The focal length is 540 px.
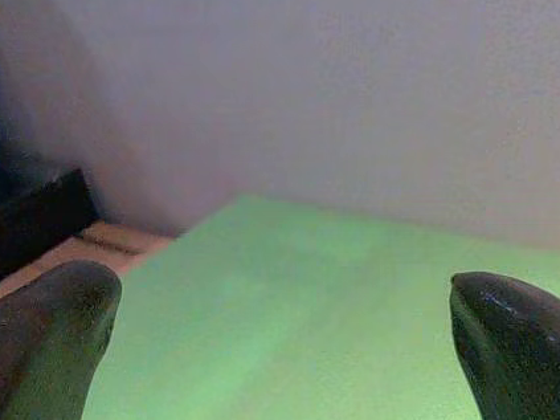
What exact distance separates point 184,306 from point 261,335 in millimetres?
92

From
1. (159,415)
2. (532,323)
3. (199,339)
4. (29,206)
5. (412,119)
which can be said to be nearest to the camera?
(532,323)

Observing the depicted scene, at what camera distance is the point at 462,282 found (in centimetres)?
9.8

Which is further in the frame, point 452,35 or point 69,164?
point 69,164

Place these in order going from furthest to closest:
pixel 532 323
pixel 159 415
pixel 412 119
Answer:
pixel 412 119 > pixel 159 415 > pixel 532 323

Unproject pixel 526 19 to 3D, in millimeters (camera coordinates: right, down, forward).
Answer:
(200, -154, 463)

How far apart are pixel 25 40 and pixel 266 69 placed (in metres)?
0.448

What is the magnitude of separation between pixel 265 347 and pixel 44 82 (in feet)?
2.089

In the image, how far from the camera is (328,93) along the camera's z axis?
0.598m

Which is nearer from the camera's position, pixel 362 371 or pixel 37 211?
pixel 362 371

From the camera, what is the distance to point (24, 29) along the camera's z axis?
822 millimetres

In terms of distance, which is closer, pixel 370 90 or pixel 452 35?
pixel 452 35

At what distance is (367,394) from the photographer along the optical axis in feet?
1.318

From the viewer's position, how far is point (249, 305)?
511mm

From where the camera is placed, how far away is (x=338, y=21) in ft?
1.811

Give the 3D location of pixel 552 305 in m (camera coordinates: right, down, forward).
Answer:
(0.040, 0.014, 0.082)

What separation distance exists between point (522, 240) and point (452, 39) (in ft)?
0.695

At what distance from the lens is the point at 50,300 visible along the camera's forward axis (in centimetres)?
7.6

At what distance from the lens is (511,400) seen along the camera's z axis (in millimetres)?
80

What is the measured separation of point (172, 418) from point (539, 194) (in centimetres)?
39.1

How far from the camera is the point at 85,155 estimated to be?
898mm

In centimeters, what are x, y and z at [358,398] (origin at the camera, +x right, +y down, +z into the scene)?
(5.9, 14.2, 40.0)

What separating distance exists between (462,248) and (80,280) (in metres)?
0.522
